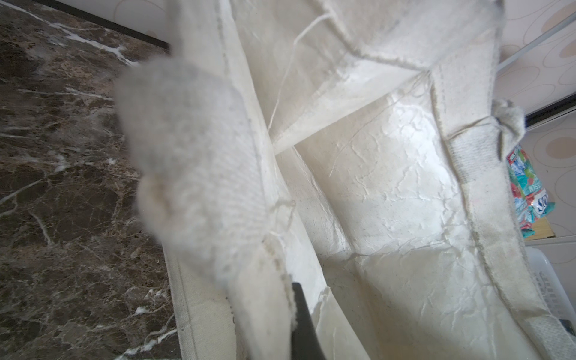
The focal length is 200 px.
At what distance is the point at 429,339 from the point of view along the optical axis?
0.613 ft

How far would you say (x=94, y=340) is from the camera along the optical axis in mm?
190

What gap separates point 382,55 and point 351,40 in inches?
0.57

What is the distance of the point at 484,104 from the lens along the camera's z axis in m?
0.11

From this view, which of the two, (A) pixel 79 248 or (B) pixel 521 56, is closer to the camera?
(A) pixel 79 248

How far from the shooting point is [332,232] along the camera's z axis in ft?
0.73

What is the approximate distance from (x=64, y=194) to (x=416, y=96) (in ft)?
1.09

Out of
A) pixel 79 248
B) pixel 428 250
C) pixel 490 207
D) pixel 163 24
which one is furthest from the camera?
pixel 163 24

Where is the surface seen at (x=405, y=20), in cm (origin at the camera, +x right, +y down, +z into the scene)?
(3.8, -4.7, 6.3)

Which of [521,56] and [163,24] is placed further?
[521,56]

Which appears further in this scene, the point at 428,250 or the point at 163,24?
the point at 163,24

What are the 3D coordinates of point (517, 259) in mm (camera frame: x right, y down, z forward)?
(177, 56, 153)

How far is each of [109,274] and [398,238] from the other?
29.5 centimetres

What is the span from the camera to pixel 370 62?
2.95 inches

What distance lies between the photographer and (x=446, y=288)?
0.594 ft

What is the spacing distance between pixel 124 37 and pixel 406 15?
0.41 m

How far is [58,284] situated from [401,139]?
12.73 inches

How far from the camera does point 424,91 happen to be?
0.359 feet

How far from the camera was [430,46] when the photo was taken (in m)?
0.08

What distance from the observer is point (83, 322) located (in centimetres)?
19.1

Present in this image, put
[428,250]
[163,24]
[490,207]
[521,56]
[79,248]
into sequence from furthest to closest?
[521,56]
[163,24]
[79,248]
[428,250]
[490,207]

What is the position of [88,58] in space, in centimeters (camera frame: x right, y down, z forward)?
(-26.9, -15.7, 27.6)

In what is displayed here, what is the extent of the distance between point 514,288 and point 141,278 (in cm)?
34.8
